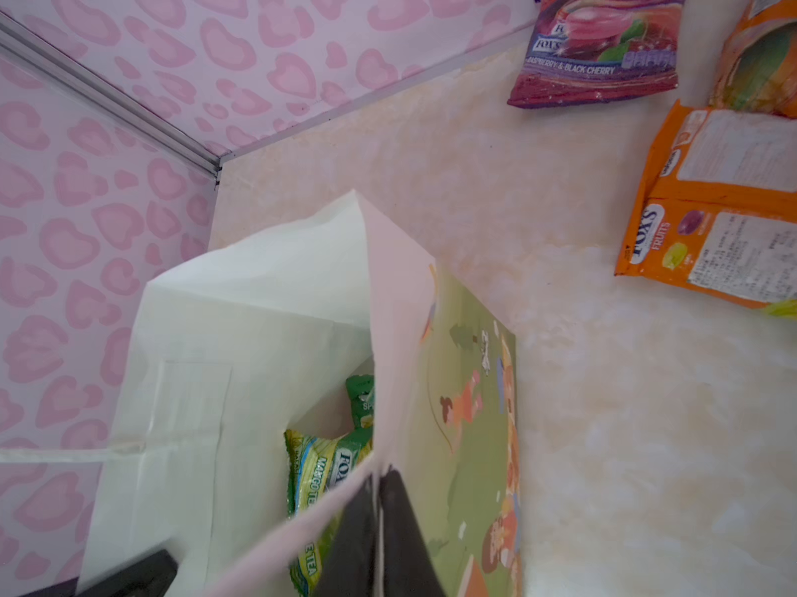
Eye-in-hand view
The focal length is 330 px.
Measured left/right from the fingertips, the green packet near (323,461) sits 3.2 centimetres left.
The gripper's remaining advance to be level with the green packet near (323,461) is 8.0 centimetres.
